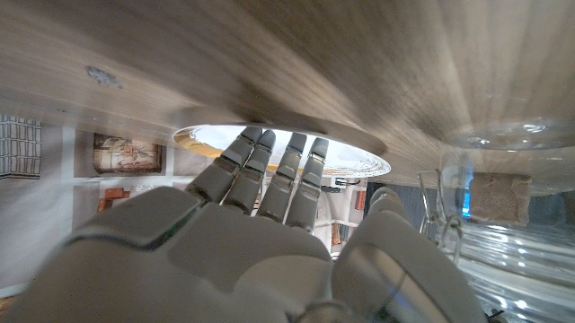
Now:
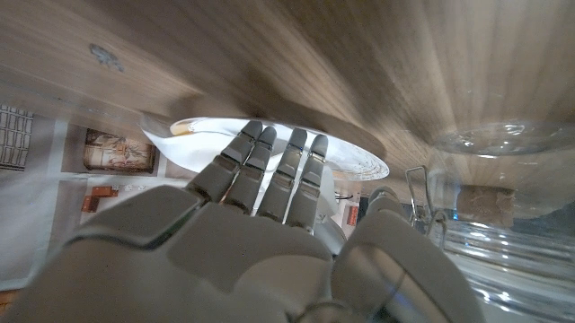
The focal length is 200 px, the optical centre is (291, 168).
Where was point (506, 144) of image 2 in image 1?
[526, 142]
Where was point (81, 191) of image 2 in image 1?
[95, 195]
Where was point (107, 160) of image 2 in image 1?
[116, 162]
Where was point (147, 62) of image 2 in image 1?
[145, 79]
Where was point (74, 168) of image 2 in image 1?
[85, 172]
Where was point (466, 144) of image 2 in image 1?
[482, 141]
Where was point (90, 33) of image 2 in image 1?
[84, 57]
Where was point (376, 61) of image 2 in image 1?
[387, 73]
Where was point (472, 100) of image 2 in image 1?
[491, 103]
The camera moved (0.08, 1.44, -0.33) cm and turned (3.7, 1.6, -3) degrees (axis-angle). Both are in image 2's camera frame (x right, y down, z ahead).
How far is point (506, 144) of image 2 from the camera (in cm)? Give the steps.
In image 1: (526, 142)
Lens distortion: small
Without the rotation = (526, 142) rotated by (-3.7, -1.6, 3) degrees = (513, 167)
Parallax in y = 167 - 144 = 23 px
Pixels from centre = 167 - 168 = -1 px
Depth = (focal length · move down - pixels from centre · move ahead) / parallax = (200 · 1.44 - (-1) · (-0.33)) / 23 = (288 - 0.33) / 23 = 287.67 / 23 = 12.5 cm
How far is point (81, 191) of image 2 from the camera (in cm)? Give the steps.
In image 1: (95, 195)
Lens distortion: small
Without the rotation = (95, 195) rotated by (-3.7, -1.6, 3) degrees = (80, 198)
Parallax in y = 198 - 191 = 7 px, too small to triangulate
Depth by eye ≈ 45.4 cm
